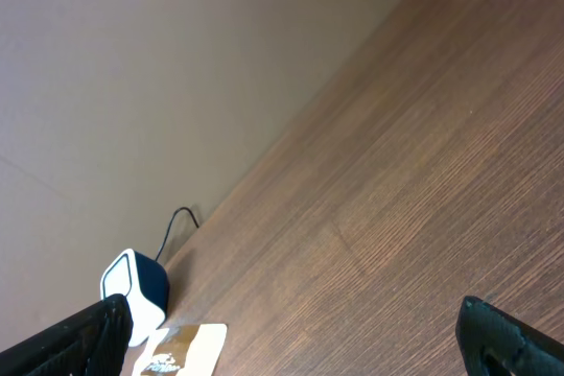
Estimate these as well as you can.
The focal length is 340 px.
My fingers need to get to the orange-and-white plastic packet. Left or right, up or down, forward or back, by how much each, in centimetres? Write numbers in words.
left by fourteen centimetres, then down by twenty-nine centimetres, then forward by twenty-two centimetres
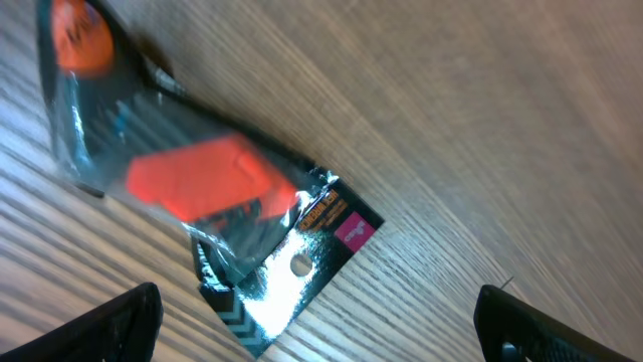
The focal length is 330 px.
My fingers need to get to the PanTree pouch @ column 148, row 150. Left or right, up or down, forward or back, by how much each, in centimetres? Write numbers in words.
left by five centimetres, then up by four centimetres, then forward by three centimetres
